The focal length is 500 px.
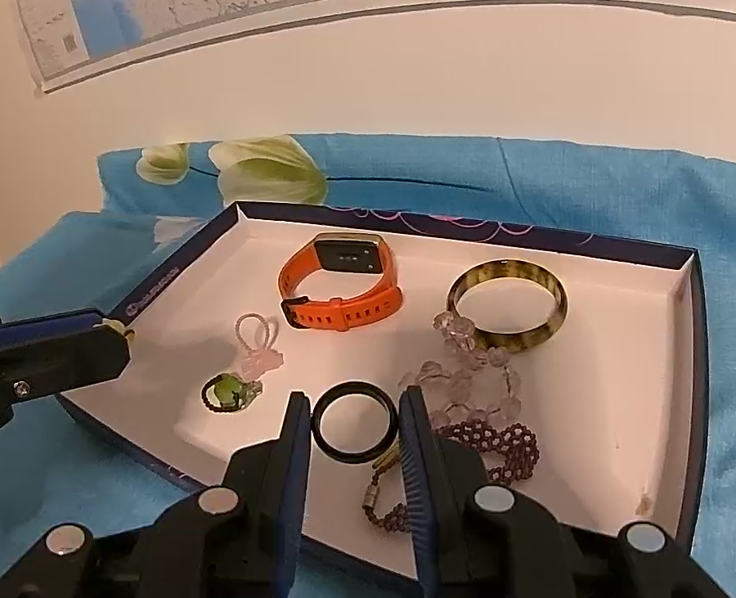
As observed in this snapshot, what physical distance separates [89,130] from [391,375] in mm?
526

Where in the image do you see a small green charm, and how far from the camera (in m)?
(229, 391), 0.233 m

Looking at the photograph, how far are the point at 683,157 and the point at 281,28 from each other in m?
0.298

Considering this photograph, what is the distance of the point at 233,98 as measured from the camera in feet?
1.322

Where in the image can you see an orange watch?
[342,291]

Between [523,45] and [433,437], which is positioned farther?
[523,45]

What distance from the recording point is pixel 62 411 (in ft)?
0.829

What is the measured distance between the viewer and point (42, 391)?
0.416 feet

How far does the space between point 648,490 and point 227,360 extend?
0.211 meters

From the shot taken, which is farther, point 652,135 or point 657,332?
point 652,135

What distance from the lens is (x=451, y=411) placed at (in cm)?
20.4

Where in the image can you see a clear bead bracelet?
(467, 374)

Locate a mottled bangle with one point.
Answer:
(506,308)

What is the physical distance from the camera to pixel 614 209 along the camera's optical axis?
280 millimetres

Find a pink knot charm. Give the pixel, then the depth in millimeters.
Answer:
(254,348), 264 millimeters

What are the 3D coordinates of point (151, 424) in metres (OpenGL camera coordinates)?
(-0.110, -0.065, -0.234)

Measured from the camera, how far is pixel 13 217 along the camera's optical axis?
0.840 m

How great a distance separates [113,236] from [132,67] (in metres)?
0.179

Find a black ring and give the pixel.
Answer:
(354, 456)

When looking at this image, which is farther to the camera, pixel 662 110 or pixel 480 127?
pixel 480 127

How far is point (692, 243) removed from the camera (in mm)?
262

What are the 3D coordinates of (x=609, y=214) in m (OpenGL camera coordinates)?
(0.150, 0.051, -0.283)

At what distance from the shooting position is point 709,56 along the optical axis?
217 millimetres
